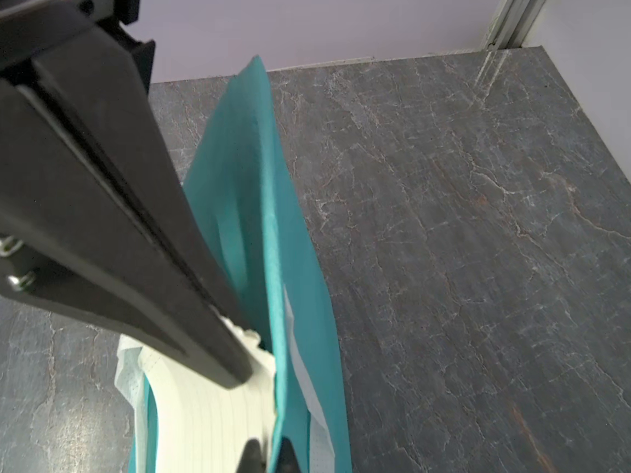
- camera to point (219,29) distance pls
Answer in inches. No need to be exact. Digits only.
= 19
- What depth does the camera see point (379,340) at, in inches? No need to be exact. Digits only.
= 13
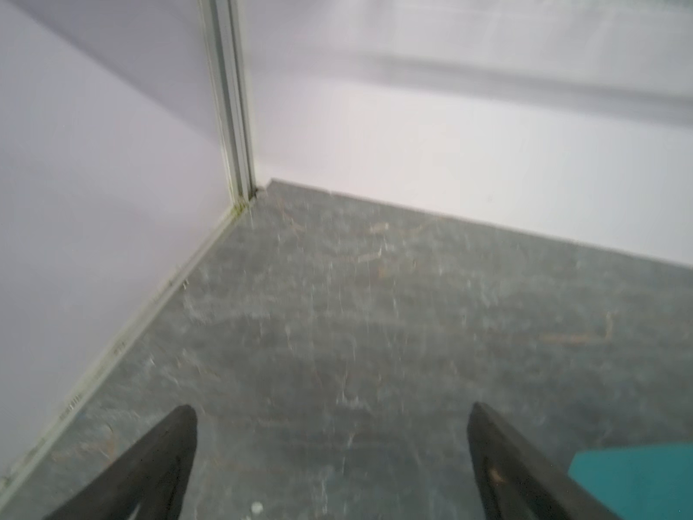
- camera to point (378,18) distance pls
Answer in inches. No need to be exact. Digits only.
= 14
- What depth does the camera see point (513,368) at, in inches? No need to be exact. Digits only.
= 12
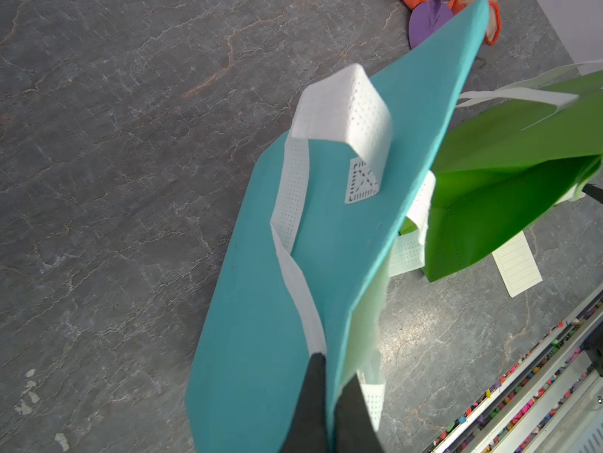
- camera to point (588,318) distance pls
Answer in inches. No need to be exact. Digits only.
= 14
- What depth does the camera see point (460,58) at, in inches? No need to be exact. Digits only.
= 3
